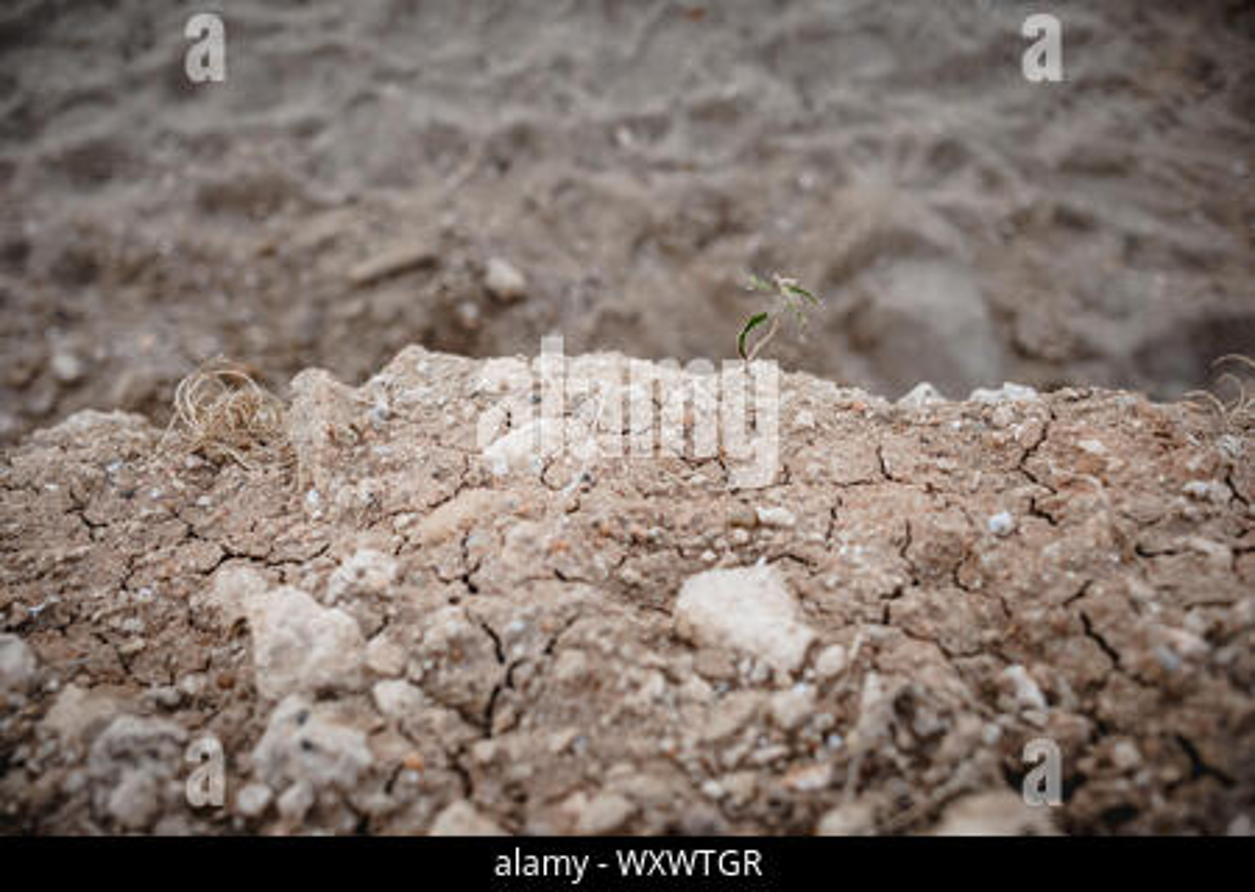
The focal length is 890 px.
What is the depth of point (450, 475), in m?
0.368
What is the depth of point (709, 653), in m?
0.301
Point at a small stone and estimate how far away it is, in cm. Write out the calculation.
Position in the image: (746, 614)
Edges: (681, 592), (812, 639)
Size in pixels = √((812 − 681)² + (639 − 592)²) = 139 px
Actual size ≈ 4.8 cm
Distance from the camera = focal length × actual size / size in pixels = 890 × 4.8 / 139 = 30.7 cm
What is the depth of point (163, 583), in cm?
34.3
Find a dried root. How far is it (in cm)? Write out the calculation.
Position in the image: (227, 419)
Edges: (177, 394), (291, 447)
Size in pixels = √((291 − 177)² + (447 − 394)²) = 126 px
Actual size ≈ 5.7 cm
Distance from the camera = focal length × actual size / size in pixels = 890 × 5.7 / 126 = 40.3 cm
